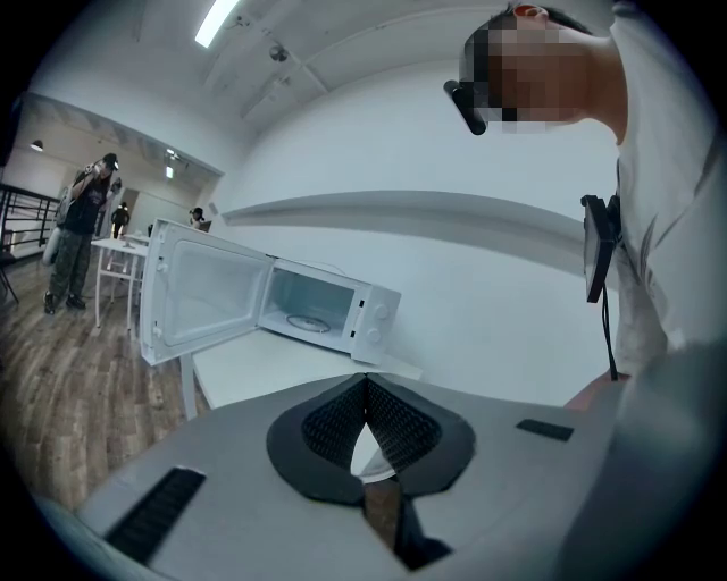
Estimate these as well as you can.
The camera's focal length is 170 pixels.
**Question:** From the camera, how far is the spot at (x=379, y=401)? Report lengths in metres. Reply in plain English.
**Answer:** Roughly 0.088 meters.

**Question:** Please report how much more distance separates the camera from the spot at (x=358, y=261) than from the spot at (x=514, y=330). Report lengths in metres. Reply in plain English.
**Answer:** That's about 0.397 meters.

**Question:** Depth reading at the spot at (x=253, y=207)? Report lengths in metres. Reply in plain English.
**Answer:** I'd estimate 1.484 meters.

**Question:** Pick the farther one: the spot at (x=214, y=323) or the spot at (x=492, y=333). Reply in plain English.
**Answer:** That's the spot at (x=492, y=333).

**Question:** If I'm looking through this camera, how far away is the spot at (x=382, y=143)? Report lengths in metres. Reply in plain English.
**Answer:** 0.802 meters, roughly.

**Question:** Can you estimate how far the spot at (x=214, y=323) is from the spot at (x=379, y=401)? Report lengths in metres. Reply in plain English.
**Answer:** Somewhere around 0.440 meters.

